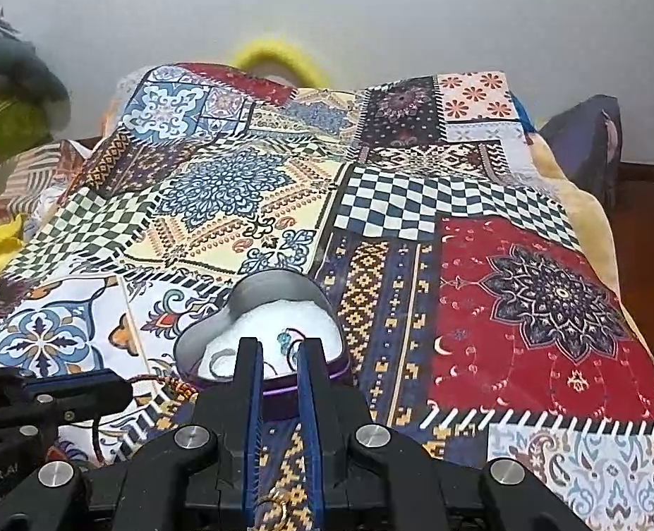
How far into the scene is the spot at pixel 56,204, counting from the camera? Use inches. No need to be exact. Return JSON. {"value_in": 25}
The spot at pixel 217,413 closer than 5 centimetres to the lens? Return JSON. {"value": false}
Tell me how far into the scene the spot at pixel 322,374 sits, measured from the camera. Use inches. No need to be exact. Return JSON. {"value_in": 4}
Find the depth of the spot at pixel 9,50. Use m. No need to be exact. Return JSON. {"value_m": 1.18}
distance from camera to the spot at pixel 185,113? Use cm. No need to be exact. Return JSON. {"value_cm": 64}
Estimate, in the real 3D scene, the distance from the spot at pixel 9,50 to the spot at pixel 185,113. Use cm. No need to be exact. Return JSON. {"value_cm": 125}
